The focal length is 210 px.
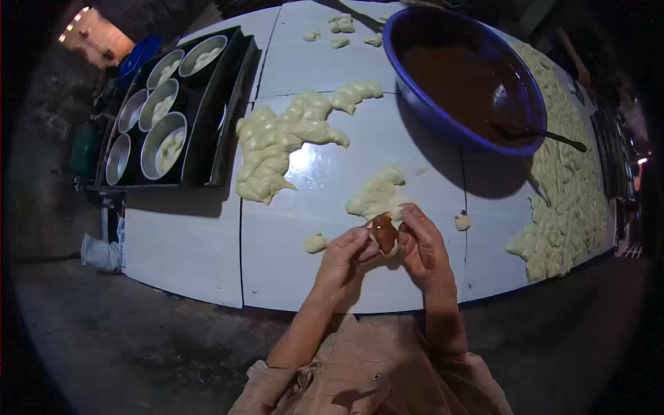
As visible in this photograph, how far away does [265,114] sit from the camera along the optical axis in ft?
1.458

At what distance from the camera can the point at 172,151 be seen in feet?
1.183

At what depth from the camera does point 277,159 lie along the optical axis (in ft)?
1.392

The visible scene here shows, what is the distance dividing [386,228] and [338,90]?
337 millimetres

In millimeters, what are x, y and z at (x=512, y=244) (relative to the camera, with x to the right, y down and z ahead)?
(451, 89, 385)

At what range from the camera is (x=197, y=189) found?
1.278ft

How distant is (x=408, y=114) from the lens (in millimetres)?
418

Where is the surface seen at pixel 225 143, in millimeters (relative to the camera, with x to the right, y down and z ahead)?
(-240, -146, 421)

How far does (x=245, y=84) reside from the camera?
17.36 inches

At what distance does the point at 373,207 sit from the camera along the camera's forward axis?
404 millimetres

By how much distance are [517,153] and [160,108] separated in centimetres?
82.9

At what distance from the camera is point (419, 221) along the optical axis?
11.96 inches

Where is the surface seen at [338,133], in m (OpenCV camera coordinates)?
(0.013, -0.154, 0.419)

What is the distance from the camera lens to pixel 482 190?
1.313 feet
